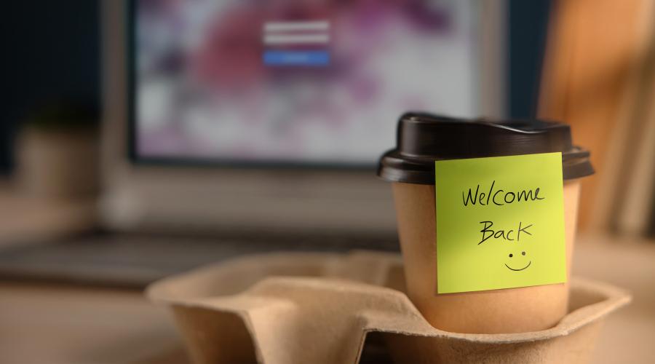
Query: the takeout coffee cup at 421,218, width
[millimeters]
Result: about 91 millimeters
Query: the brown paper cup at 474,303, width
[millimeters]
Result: about 81 millimeters
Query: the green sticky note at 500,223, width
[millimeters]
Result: about 62 millimeters
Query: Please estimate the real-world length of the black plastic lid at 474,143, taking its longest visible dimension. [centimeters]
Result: about 8.7 centimeters
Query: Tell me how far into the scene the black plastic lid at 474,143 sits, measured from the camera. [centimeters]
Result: about 40.3 centimeters
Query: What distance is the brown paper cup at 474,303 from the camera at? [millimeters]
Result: about 411 millimeters
